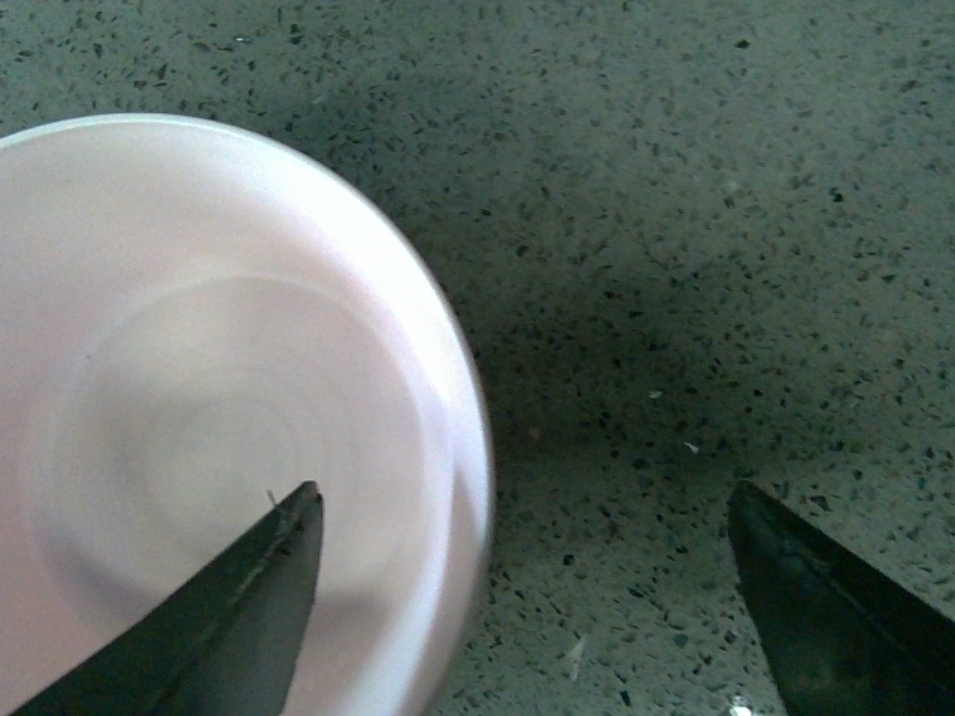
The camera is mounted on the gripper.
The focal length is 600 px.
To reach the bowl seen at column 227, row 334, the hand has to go left.
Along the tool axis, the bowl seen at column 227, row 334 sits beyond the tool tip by 3.9 cm.
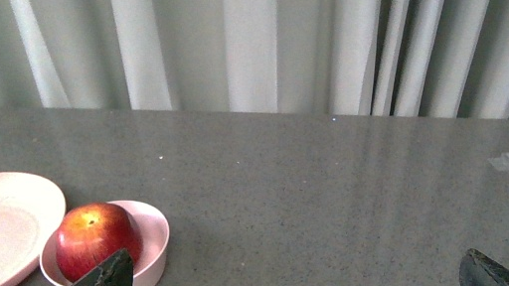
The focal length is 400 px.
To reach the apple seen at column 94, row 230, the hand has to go left.
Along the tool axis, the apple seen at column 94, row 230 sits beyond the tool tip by 20.3 cm.
